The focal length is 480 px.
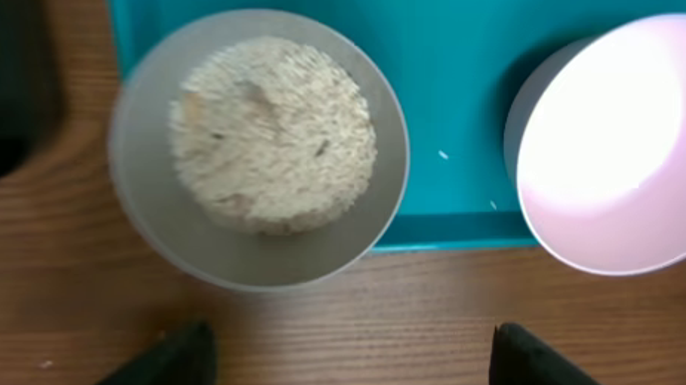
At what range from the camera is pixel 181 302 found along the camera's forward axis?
0.276m

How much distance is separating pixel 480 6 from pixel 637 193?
0.428 feet

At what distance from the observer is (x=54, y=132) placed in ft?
0.776

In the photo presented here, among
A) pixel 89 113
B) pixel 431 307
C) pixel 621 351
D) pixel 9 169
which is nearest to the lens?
pixel 9 169

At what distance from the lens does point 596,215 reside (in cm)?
25.3

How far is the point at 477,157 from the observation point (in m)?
0.252

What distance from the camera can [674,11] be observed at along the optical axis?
23.1 centimetres

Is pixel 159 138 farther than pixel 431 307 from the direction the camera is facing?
No

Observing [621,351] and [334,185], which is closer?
[334,185]

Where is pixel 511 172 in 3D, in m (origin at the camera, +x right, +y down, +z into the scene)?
(0.078, -0.009, 0.220)

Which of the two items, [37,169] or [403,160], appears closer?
[403,160]

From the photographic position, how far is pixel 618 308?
298 millimetres

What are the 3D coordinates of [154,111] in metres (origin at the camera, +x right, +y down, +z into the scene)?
(-0.081, -0.035, 0.208)

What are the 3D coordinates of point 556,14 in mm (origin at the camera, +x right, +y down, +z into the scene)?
(104, -87, 228)

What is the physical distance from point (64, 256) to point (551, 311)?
282 millimetres

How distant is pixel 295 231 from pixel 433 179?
77 mm

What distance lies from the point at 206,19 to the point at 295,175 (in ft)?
0.268

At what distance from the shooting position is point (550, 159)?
24.6 cm

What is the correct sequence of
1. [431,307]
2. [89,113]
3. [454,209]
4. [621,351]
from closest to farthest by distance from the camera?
[89,113], [454,209], [431,307], [621,351]

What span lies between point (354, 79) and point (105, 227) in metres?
0.152

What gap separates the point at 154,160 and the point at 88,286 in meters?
0.101

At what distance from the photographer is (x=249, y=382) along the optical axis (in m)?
0.299

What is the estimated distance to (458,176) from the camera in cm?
25.5
